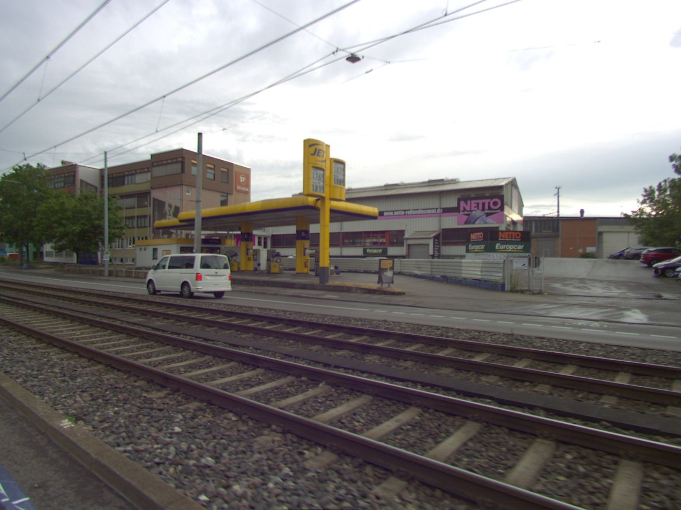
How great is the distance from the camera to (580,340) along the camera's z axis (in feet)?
29.3

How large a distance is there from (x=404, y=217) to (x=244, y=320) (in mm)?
42210

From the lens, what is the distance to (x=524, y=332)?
32.9 ft

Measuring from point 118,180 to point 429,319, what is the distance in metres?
69.3

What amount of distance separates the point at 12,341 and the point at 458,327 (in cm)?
977

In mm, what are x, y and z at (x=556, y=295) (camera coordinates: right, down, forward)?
(10332, 1875, 20797)

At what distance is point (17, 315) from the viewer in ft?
42.0

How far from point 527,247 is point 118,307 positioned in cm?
2037

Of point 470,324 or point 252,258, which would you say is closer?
point 470,324

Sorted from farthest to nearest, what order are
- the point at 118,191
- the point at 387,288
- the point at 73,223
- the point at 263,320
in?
the point at 118,191 > the point at 73,223 > the point at 387,288 > the point at 263,320

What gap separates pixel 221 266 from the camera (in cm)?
1739

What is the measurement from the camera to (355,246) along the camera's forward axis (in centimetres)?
5518

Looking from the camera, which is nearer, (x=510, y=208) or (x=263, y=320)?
(x=263, y=320)

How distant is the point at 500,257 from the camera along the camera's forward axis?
23424 mm

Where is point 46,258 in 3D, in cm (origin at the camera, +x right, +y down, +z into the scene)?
(-5109, 63, 7163)

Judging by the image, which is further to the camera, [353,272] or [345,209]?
[353,272]

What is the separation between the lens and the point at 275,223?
37.2 m

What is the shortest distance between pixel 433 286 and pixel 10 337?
841 inches

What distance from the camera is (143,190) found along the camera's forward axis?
214ft

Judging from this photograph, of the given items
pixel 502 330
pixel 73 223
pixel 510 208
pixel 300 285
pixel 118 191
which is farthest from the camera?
pixel 118 191

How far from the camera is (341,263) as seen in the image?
39.0m

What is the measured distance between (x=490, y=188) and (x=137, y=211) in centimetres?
5208

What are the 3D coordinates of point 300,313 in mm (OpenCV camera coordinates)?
(-1292, 1830, 13773)
